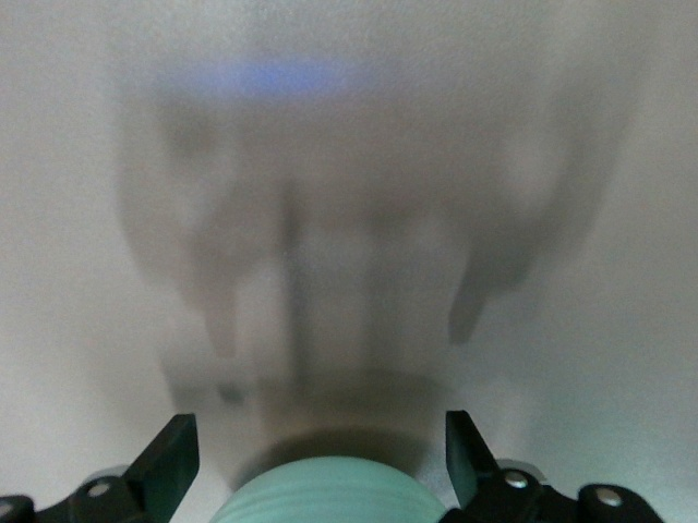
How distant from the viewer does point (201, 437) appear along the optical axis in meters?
0.189

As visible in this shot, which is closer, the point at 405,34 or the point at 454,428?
the point at 405,34

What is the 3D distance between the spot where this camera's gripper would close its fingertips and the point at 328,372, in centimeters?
1.8

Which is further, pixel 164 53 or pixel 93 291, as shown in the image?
pixel 93 291

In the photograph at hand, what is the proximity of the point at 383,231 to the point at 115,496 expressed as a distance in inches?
4.07

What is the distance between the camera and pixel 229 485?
206 millimetres

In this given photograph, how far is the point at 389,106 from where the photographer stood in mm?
122

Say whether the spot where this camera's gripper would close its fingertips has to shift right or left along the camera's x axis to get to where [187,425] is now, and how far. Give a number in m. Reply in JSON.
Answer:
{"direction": "left", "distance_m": 0.044}

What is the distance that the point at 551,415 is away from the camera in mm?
187

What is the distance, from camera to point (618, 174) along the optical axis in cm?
13.4

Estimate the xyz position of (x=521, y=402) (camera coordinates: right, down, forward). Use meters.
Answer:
(0.074, 0.061, 0.183)

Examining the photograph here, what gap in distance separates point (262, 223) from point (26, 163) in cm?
7.3

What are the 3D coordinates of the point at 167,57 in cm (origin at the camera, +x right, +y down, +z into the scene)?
(-5.0, -5.6, 11.4)

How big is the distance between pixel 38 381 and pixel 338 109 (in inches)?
6.39

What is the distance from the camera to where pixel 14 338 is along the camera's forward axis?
15.9 centimetres

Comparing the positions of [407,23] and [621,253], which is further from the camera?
[621,253]

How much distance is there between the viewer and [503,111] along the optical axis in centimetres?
12.4

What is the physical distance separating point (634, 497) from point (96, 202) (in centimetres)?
16.7

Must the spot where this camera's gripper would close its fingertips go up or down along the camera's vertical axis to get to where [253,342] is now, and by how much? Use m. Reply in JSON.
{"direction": "up", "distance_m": 0.029}

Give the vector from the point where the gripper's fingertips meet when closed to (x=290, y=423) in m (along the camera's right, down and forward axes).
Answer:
(-0.016, 0.011, 0.022)

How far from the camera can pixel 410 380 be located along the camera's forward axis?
176 millimetres

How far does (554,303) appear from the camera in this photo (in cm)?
15.8

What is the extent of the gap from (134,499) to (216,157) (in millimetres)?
94

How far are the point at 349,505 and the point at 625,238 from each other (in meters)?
0.138

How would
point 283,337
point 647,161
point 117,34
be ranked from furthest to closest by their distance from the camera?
point 283,337, point 647,161, point 117,34

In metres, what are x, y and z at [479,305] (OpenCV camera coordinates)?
(0.048, 0.016, 0.158)

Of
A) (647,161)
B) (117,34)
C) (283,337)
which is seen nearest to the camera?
(117,34)
